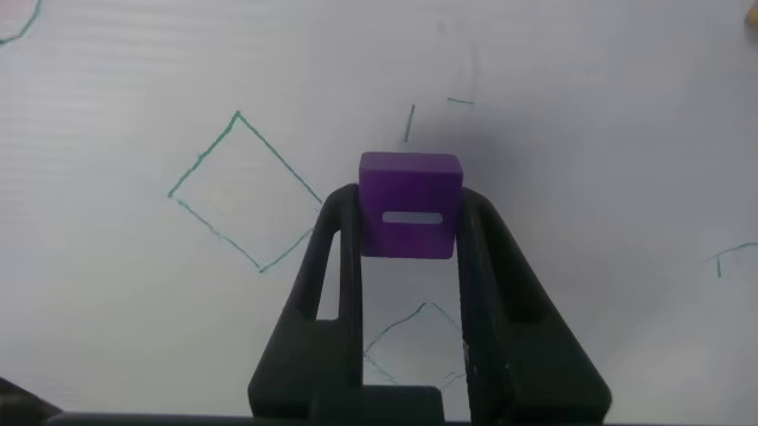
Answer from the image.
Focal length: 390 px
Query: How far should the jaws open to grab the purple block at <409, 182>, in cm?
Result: 2.8 cm
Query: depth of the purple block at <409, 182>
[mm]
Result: 109 mm
